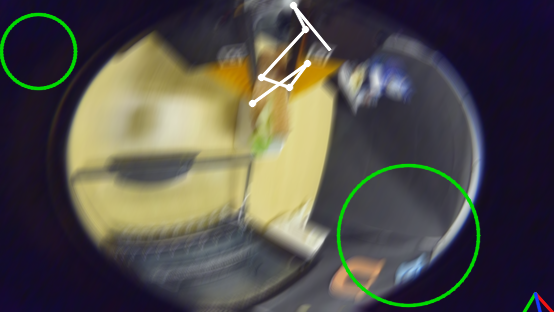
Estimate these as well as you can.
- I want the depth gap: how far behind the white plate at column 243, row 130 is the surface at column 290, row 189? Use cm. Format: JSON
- {"estimate_cm": 19.5}
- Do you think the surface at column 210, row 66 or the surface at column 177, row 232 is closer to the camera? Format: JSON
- {"estimate": "surface at column 210, row 66"}
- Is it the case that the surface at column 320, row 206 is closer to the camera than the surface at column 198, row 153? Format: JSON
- {"estimate": false}
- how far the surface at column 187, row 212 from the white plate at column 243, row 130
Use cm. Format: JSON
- {"estimate_cm": 18.1}
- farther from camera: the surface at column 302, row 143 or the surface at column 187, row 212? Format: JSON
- {"estimate": "surface at column 302, row 143"}
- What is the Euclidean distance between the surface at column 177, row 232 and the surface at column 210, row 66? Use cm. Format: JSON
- {"estimate_cm": 27.8}
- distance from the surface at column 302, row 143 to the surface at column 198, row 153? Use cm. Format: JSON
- {"estimate_cm": 26.1}
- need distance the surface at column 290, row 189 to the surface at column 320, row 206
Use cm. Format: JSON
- {"estimate_cm": 61.2}
